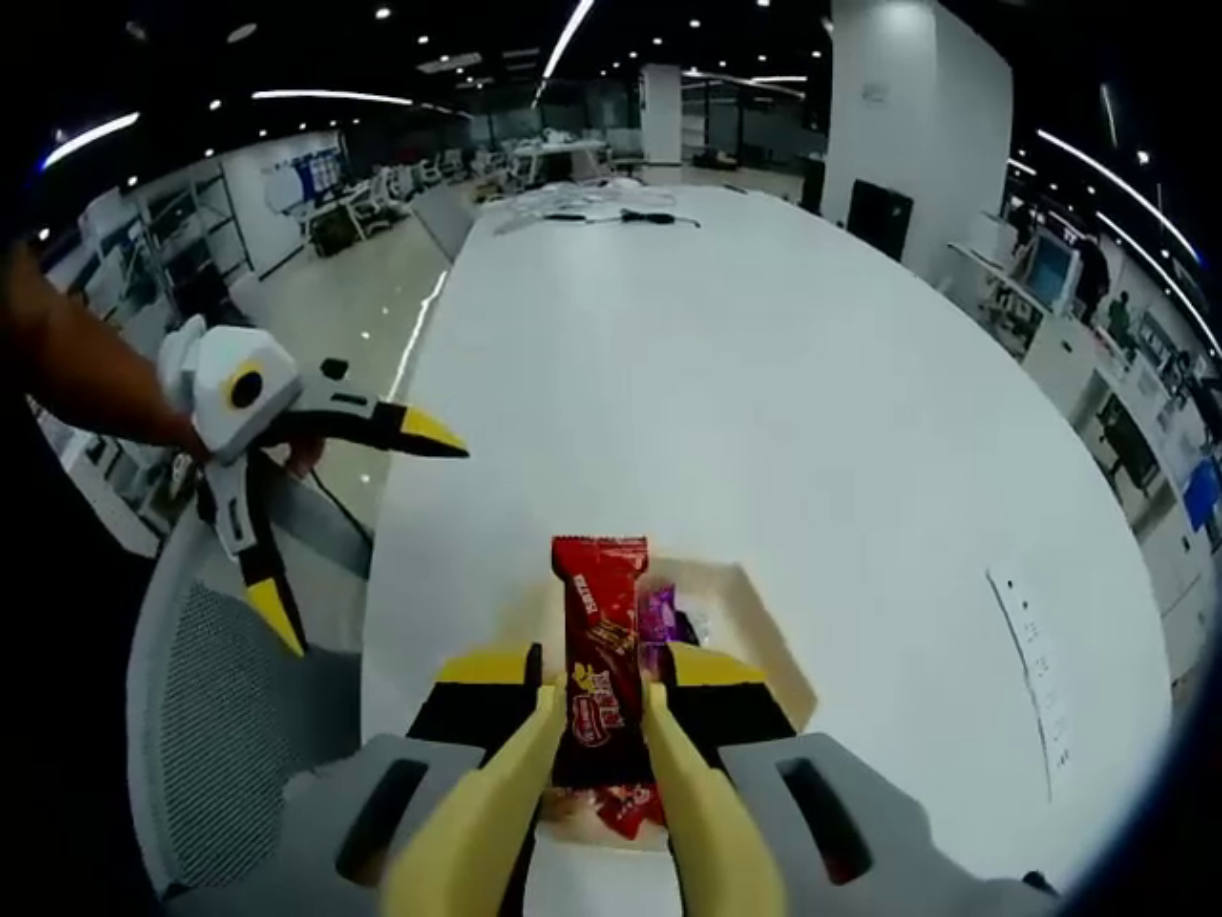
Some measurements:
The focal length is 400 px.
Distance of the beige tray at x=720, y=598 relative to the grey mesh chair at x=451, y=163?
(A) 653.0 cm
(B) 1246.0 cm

A

